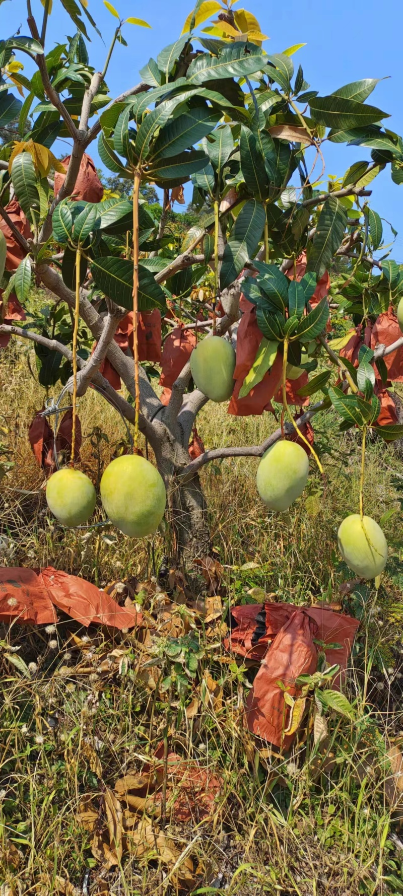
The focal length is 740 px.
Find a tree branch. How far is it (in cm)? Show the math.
Location: (248, 448)
Edges: (182, 475), (322, 409)
Apparent span = √((322 - 182)² + (475 - 409)²) = 155 px
Real span ≈ 39.2 cm
Distance = focal length · real span / apparent span = 740 · 39.2 / 155 = 187.1 cm
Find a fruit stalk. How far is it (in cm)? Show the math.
Location: (135, 297)
Edges: (135, 171), (135, 451)
Apparent span = 451 - 171 = 280 px
Real span ≈ 35.3 cm
Distance = focal length · real span / apparent span = 740 · 35.3 / 280 = 93.3 cm
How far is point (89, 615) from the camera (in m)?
1.800
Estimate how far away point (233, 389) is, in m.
1.224
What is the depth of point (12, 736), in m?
1.588
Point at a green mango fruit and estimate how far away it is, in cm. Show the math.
Location: (133, 495)
Edges: (124, 454), (143, 537)
Apparent span = √((143 - 124)² + (537 - 454)²) = 85 px
Real span ≈ 11.4 cm
Distance = focal length · real span / apparent span = 740 · 11.4 / 85 = 99.2 cm
